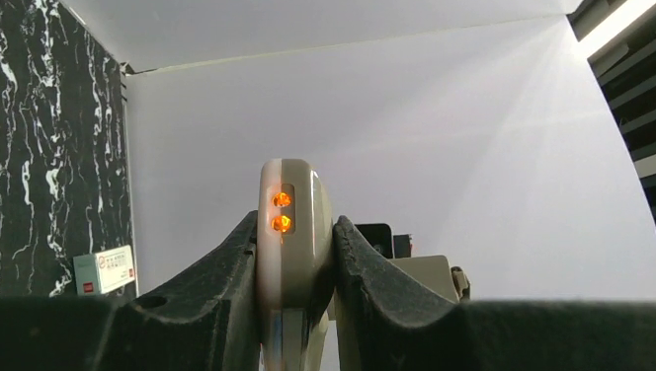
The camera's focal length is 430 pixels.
the surface at (19, 2) vs the surface at (322, 91) farther:
surface at (322, 91)
the surface at (643, 323)-the surface at (389, 75) closer to camera:
surface at (643, 323)
estimated 3D distance, the surface at (322, 91) to the surface at (649, 53) (centimetres):
223
